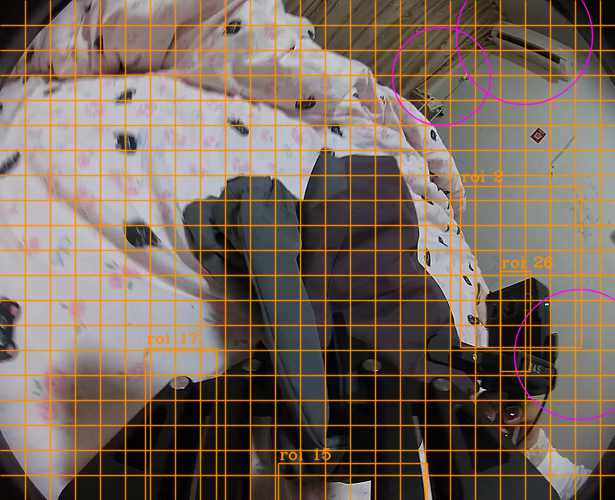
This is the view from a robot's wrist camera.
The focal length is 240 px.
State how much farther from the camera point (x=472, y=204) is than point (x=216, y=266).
1175 millimeters
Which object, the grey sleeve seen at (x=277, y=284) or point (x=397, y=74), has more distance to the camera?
point (x=397, y=74)
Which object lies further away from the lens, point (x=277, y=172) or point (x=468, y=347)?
point (x=277, y=172)
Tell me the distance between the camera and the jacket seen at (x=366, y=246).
125 millimeters
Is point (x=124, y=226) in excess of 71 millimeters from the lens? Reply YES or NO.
YES
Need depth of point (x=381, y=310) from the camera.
129 millimeters
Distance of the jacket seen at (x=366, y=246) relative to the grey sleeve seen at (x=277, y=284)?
60 millimeters
